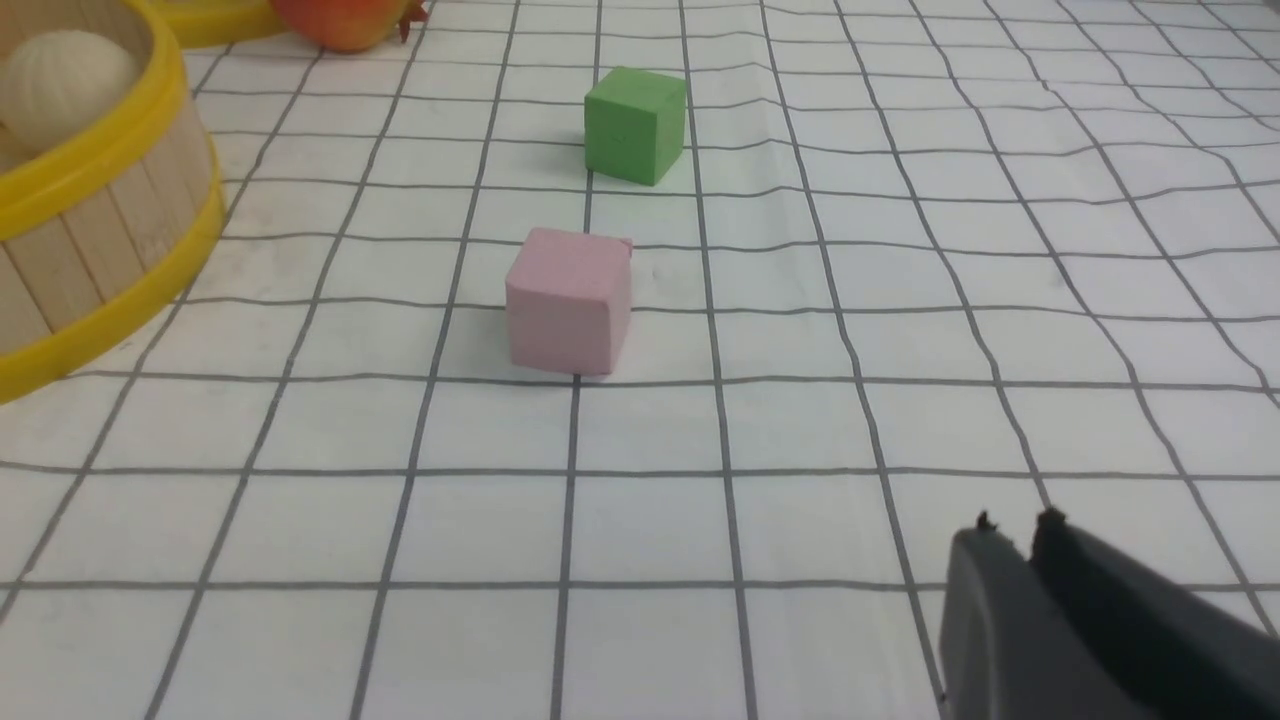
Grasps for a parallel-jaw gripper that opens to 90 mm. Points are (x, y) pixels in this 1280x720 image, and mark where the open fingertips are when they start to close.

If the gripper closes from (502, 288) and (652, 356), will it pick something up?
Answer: Yes

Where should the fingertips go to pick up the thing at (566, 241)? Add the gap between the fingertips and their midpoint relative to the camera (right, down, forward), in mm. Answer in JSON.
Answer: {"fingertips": [[488, 314], [658, 331]], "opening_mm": 60, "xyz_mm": [-30, -19, 316]}

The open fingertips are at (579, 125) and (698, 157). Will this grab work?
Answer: Yes

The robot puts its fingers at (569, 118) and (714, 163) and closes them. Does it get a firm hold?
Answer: Yes

